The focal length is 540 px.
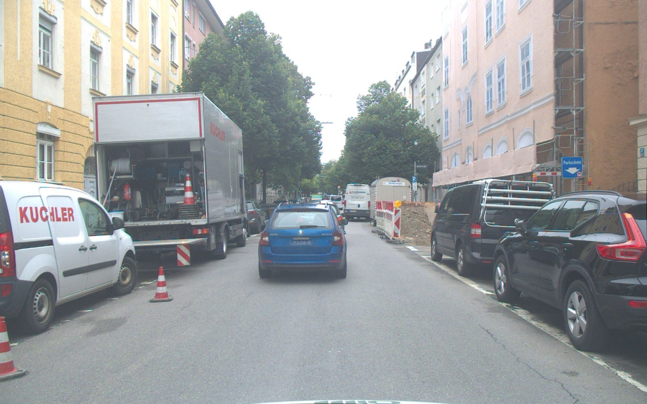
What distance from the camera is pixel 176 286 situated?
1014cm

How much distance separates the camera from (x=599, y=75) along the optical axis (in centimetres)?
2002

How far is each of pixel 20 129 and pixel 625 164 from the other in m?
20.8

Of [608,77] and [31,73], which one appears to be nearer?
[31,73]

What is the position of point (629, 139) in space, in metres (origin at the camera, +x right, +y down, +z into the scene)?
(11.05, -2.08, 19.95)

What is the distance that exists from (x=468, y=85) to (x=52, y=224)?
93.7ft

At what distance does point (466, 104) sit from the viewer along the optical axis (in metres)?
32.4

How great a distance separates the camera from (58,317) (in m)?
6.78

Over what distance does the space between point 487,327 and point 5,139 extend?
1558 cm

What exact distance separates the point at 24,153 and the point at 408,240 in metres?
13.6

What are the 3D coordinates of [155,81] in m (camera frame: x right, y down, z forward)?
(-9.64, -6.24, 30.33)

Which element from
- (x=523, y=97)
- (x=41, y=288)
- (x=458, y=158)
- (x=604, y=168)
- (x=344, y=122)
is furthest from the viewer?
(x=344, y=122)

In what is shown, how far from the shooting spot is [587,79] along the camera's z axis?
66.3 feet

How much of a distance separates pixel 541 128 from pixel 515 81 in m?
3.77

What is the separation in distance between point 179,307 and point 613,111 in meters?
18.0

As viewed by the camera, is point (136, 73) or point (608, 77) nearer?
point (608, 77)

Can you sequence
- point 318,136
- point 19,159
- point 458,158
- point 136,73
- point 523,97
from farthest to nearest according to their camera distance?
point 318,136
point 458,158
point 136,73
point 523,97
point 19,159

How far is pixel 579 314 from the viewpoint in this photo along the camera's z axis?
232 inches

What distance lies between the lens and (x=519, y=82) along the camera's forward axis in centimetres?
2365

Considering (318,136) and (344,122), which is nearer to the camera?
(318,136)

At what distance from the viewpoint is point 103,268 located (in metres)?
8.06

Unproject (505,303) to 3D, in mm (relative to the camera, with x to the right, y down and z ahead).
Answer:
(2692, 1521, 8279)

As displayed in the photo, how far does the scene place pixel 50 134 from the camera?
18987 mm
